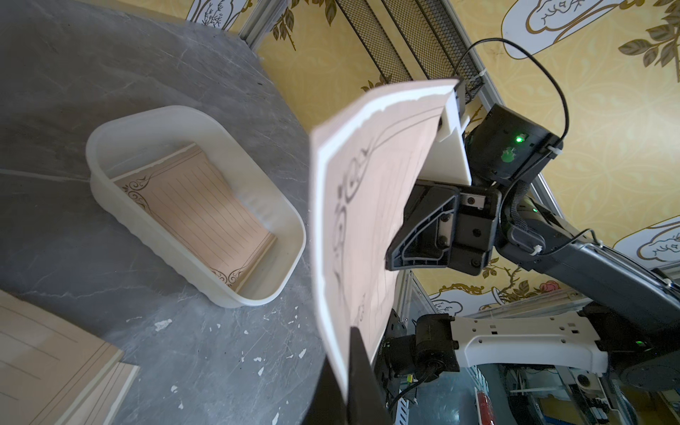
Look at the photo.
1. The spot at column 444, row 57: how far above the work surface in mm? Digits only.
354
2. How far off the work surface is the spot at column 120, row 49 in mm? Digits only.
0
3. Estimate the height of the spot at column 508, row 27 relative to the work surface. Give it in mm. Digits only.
476
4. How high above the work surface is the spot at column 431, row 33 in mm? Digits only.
354
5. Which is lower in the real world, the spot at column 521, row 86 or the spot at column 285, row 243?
spot at column 285, row 243
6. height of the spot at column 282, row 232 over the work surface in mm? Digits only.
29
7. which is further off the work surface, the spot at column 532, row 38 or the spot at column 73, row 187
spot at column 532, row 38
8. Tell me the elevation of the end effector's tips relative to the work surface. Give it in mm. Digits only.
243
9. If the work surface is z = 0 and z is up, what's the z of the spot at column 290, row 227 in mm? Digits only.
47
